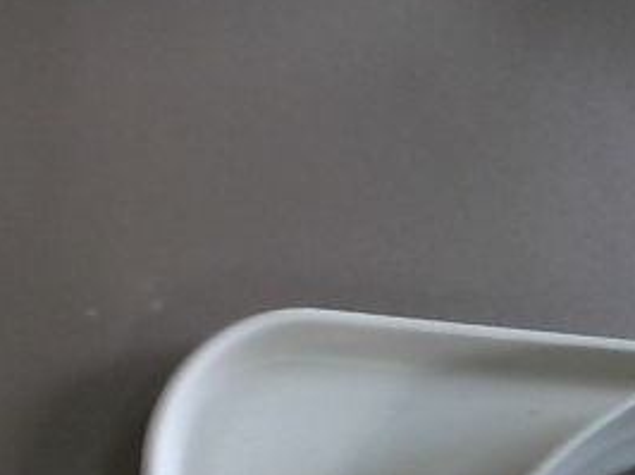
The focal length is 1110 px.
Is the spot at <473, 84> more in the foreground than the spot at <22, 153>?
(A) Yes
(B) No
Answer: B
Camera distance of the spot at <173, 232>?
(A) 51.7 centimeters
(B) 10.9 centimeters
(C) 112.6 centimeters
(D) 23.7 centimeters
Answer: D
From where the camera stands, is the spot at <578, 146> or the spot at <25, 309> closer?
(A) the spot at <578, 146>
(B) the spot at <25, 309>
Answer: B
